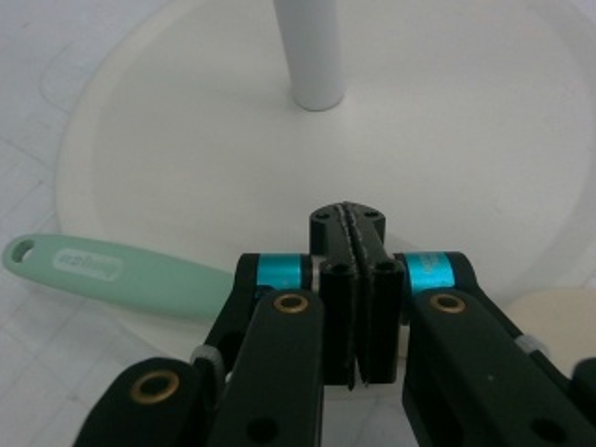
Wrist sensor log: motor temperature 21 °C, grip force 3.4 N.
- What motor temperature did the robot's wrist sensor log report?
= The motor temperature was 21 °C.
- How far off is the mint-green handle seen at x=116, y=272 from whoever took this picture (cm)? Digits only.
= 12.0
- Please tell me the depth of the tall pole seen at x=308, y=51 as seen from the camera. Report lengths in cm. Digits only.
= 13.0
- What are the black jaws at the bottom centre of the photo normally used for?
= They are used for gripping and picking up objects.
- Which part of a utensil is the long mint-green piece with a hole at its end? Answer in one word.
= Handle
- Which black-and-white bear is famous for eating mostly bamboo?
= The giant panda
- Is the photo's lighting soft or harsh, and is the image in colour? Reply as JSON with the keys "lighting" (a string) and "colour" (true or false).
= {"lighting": "soft", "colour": true}
